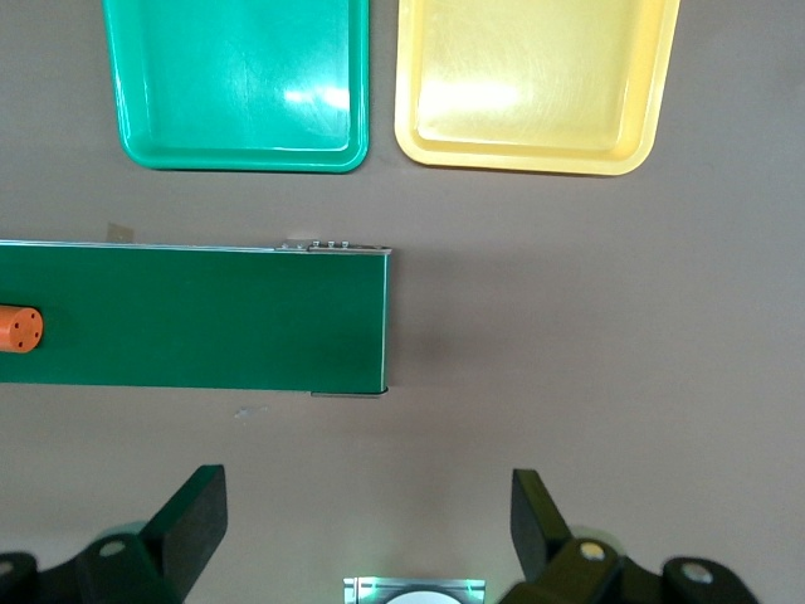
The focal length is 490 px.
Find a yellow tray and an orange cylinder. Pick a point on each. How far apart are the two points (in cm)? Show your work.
Yellow tray: at (512, 84), depth ≈ 50.2 cm
Orange cylinder: at (20, 324), depth ≈ 46.6 cm
Offset across the image ≈ 54.2 cm
Depth offset = 50.2 - 46.6 = 3.6 cm
Straight-line distance = √(offset across the image² + depth offset²) = √(54.2² + 3.6²) = 54.3 cm
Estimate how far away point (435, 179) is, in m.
0.529
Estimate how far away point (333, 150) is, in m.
0.517
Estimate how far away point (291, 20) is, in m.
0.484
